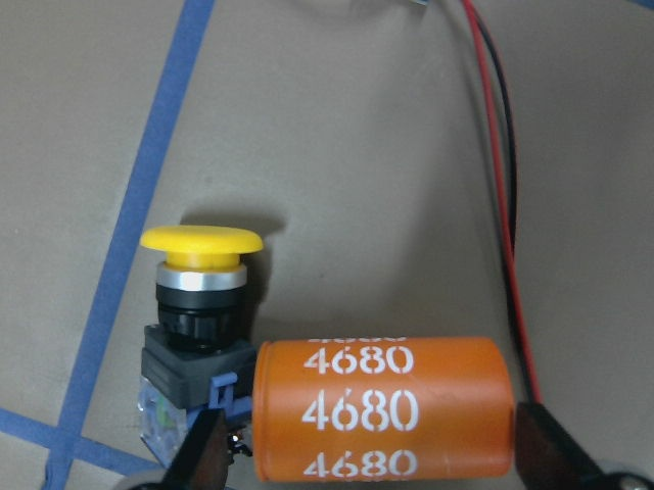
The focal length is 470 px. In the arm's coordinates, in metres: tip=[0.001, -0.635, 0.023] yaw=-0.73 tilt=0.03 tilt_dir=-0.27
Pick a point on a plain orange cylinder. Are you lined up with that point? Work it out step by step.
Plain orange cylinder: pixel (348, 408)
Going straight down, the gripper lands at: (366, 416)
Offset right in the picture ≈ -0.007 m
Offset up in the picture ≈ 0.010 m
Picture right, in the arm's axes = (cos(yaw), sin(yaw)) = (cos(-0.73), sin(-0.73)) = (0.745, -0.667)
Picture up, in the arm's axes = (-sin(yaw), cos(yaw)) = (0.667, 0.745)
Move = offset right × picture right + offset up × picture up = -0.007 × (0.745, -0.667) + 0.010 × (0.667, 0.745) = (0.001, 0.012) m
New position = tip + move = (0.001, -0.635) + (0.001, 0.012) = (0.002, -0.623) m
Distance to move = √(0.001² + 0.012²) = 0.012 m
Lined up (within 0.02 m)? 0.012 < 0.02, so yes
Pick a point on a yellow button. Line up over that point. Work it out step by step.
Yellow button: pixel (194, 247)
Going straight down, the gripper lands at: (366, 416)
Offset right in the picture ≈ -0.052 m
Offset up in the picture ≈ 0.060 m
Picture right, in the arm's axes = (cos(yaw), sin(yaw)) = (cos(-0.73), sin(-0.73)) = (0.745, -0.667)
Picture up, in the arm's axes = (-sin(yaw), cos(yaw)) = (0.667, 0.745)
Move = offset right × picture right + offset up × picture up = -0.052 × (0.745, -0.667) + 0.060 × (0.667, 0.745) = (0.001, 0.079) m
New position = tip + move = (0.001, -0.635) + (0.001, 0.079) = (0.002, -0.556) m
Distance to move = √(0.001² + 0.079²) = 0.079 m
Lined up to begin with (within 0.02 m)? 0.079 ≥ 0.02, so no
